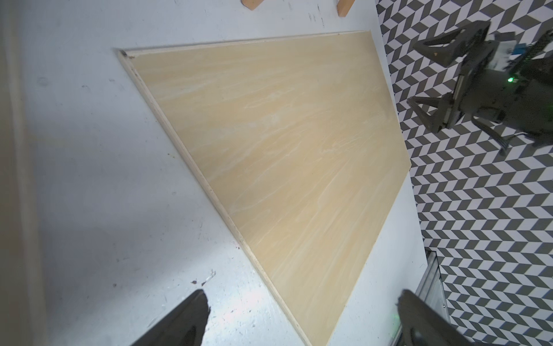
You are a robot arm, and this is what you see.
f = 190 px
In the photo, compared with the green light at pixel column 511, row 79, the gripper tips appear lower.
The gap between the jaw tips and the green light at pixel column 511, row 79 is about 36.8 cm.
